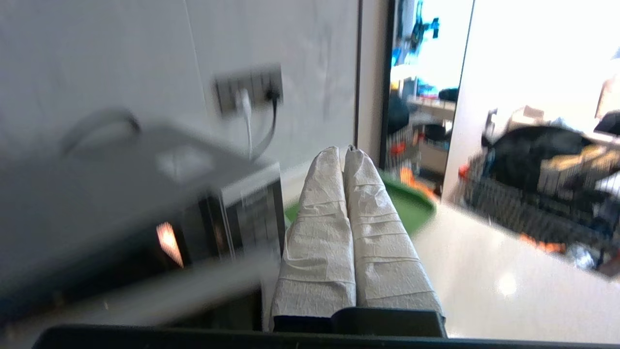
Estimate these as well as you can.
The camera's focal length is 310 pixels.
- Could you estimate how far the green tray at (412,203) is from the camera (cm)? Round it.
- 81 cm
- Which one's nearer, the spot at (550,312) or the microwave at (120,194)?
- The microwave at (120,194)
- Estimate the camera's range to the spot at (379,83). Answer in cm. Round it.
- 110 cm
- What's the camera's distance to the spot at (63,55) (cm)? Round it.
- 52 cm
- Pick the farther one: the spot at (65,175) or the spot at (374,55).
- The spot at (374,55)
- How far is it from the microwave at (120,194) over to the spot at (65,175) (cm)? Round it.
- 12 cm
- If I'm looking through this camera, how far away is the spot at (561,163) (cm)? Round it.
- 94 cm
